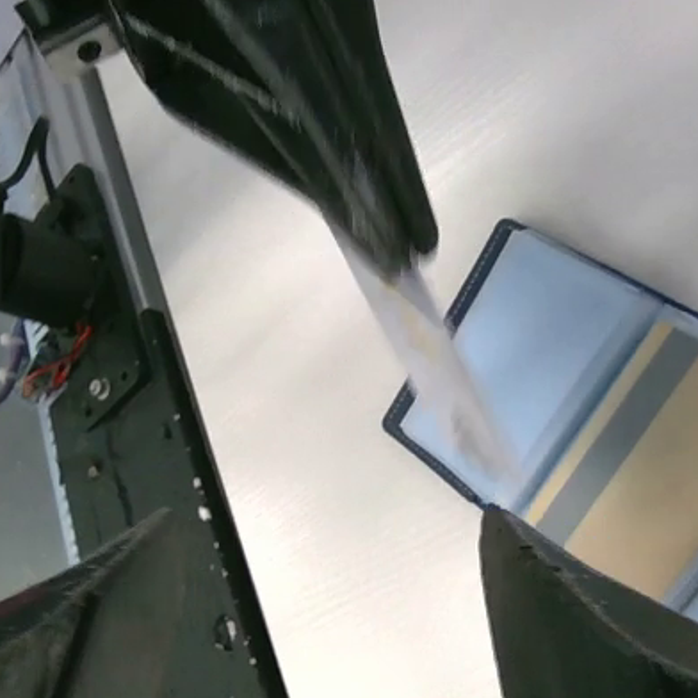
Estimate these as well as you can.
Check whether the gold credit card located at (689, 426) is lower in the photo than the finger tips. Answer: no
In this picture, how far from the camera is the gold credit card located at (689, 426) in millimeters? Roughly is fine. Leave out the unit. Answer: 231
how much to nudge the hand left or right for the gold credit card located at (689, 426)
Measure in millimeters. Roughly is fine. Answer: right: 117
